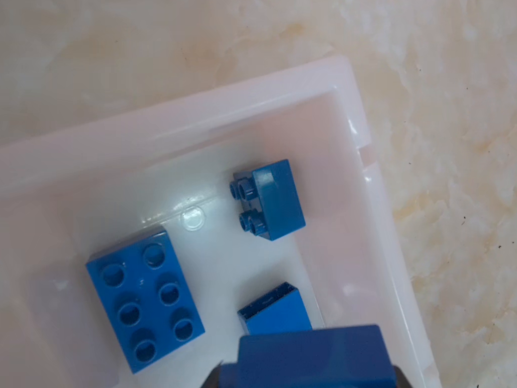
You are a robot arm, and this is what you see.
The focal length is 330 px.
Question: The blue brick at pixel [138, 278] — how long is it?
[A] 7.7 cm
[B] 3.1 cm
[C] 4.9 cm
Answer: [C] 4.9 cm

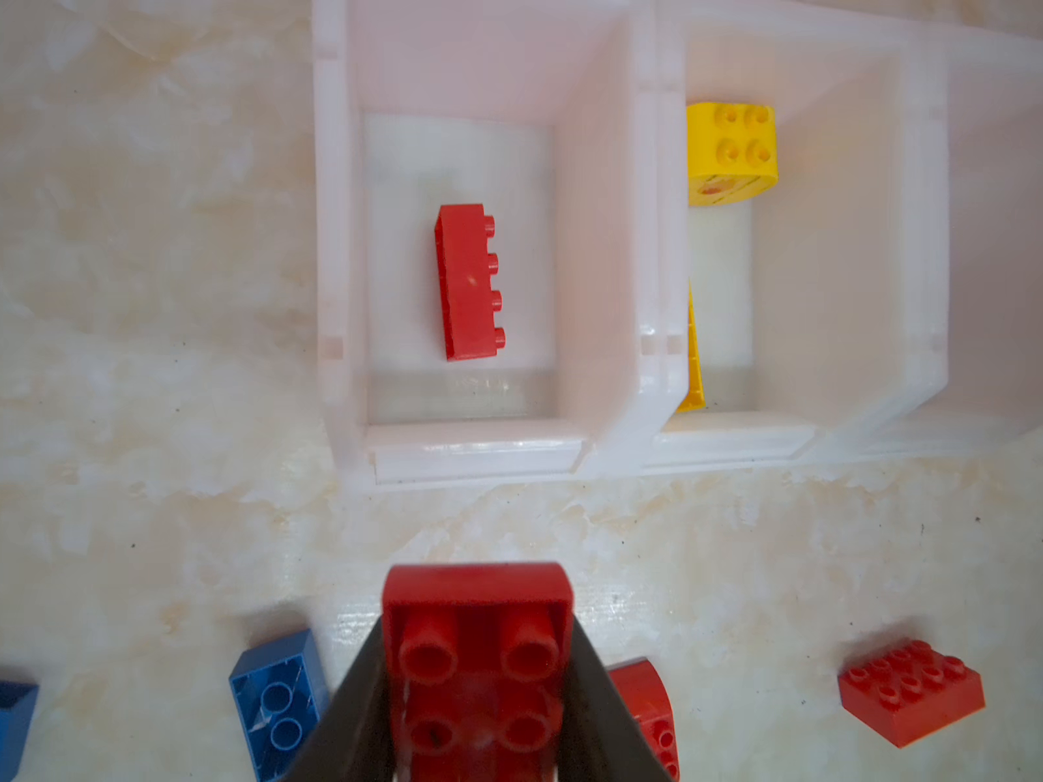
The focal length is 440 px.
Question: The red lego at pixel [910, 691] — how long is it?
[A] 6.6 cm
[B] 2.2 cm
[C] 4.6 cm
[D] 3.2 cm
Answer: [A] 6.6 cm

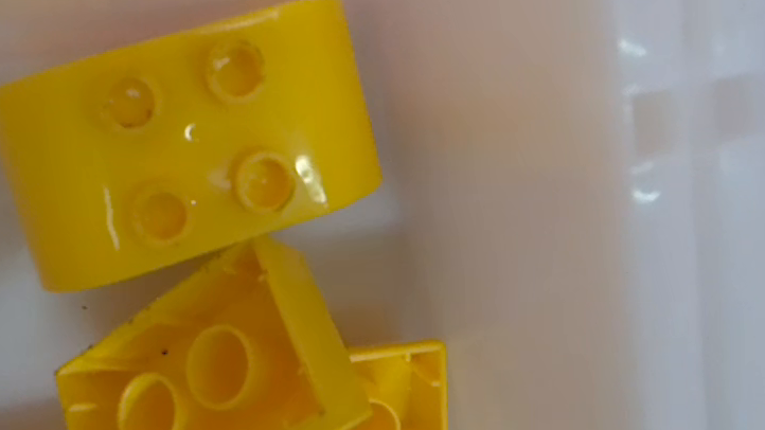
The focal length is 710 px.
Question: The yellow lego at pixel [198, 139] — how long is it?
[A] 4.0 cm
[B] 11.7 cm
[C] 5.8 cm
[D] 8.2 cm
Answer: [C] 5.8 cm

